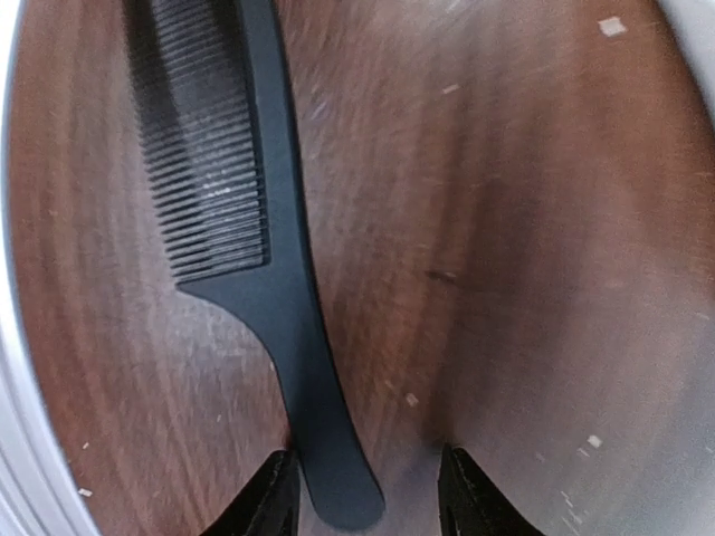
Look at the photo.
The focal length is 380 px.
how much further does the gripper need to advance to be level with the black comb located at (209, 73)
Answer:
Around 0.016 meters
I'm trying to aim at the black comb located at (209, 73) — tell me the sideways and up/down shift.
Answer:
Left: 0.034 meters, up: 0.097 meters
